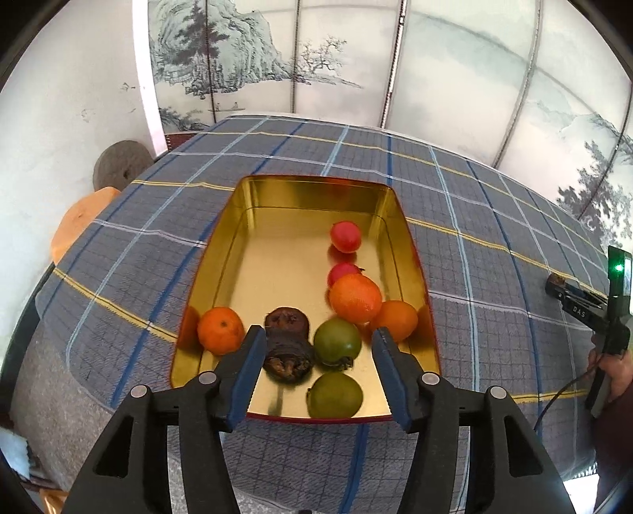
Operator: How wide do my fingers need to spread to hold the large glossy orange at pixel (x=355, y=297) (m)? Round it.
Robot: approx. 0.04 meters
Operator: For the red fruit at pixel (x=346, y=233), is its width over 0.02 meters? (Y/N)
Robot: Y
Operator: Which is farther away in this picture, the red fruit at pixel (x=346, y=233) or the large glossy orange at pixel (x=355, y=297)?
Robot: the red fruit
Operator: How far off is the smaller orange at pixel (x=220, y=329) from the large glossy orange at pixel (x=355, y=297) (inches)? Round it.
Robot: approx. 4 inches
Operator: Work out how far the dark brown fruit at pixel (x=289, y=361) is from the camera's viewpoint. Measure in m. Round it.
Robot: approx. 0.15 meters
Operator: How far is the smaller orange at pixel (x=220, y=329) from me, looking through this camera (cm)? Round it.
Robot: approx. 16 centimeters
